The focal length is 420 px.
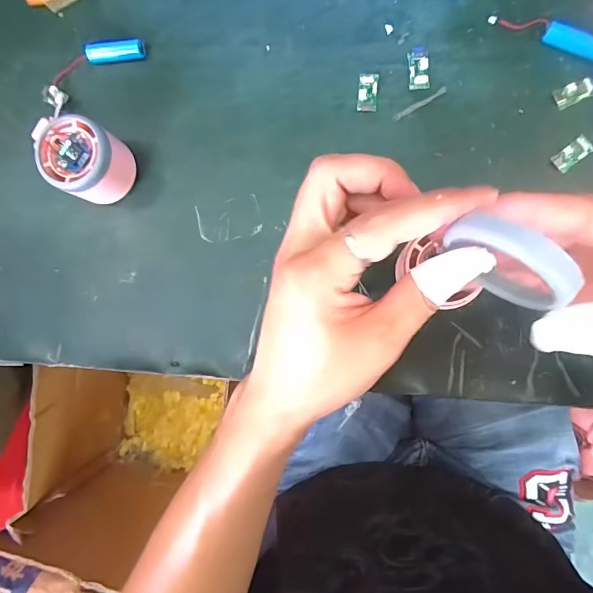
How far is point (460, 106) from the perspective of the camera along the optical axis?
0.329 m

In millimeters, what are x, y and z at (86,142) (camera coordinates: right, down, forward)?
(-159, -117, 315)

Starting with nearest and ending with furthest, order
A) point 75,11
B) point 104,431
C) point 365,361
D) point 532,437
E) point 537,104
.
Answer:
1. point 365,361
2. point 537,104
3. point 75,11
4. point 532,437
5. point 104,431

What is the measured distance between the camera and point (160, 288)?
1.167ft

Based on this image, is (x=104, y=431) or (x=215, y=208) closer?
(x=215, y=208)

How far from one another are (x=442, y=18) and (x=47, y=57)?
1.102ft

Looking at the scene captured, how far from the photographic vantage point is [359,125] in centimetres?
33.9

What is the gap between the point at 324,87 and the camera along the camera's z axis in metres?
0.340

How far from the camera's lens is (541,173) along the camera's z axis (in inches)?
12.58

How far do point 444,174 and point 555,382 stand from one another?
0.181 m

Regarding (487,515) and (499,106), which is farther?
(487,515)

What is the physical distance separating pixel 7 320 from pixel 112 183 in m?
0.157

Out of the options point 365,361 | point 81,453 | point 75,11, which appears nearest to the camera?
point 365,361

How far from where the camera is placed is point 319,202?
0.194 meters

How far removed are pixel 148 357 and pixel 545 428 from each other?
384 mm

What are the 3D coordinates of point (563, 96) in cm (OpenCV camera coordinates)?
(20.4, -15.3, 31.8)

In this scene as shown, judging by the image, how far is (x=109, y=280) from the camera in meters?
0.360

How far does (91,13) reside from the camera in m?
0.365

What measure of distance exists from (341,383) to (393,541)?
0.209m

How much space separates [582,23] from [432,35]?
0.112 meters

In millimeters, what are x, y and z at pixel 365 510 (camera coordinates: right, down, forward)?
(62, 191, 371)

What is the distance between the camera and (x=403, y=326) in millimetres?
193
